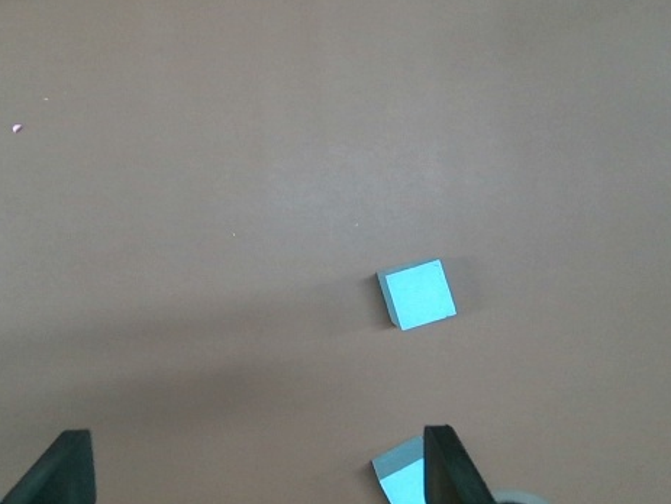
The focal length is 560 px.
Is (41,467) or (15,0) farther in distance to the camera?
(15,0)

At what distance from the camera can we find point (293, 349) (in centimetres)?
62.6

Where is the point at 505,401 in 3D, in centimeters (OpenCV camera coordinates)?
(18.8, 16.7, 64.6)

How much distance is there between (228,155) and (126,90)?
0.136 meters

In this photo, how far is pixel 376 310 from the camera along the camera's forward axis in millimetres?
633

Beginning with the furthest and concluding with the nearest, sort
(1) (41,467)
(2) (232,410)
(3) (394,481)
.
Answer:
(2) (232,410), (3) (394,481), (1) (41,467)

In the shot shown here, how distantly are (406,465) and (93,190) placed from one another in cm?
44.7

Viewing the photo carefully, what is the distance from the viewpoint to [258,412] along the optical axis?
0.624 metres

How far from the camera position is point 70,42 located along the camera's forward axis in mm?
602

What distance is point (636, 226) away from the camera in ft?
2.153

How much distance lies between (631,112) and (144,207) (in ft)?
1.847

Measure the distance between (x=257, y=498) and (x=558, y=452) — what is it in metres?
0.341

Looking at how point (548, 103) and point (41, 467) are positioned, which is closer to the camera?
point (41, 467)

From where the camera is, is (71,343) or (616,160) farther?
(616,160)

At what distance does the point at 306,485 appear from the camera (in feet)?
2.064

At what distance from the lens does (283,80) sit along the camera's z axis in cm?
62.2

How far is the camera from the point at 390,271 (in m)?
0.635

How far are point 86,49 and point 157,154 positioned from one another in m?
0.144

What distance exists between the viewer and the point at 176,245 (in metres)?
0.615

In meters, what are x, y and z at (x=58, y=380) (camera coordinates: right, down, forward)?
(-0.307, 0.142, 0.606)

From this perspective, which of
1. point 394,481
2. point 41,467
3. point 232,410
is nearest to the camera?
point 41,467

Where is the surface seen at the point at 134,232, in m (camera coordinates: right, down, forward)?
(-0.225, -0.022, 0.611)

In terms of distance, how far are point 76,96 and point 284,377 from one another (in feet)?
1.287
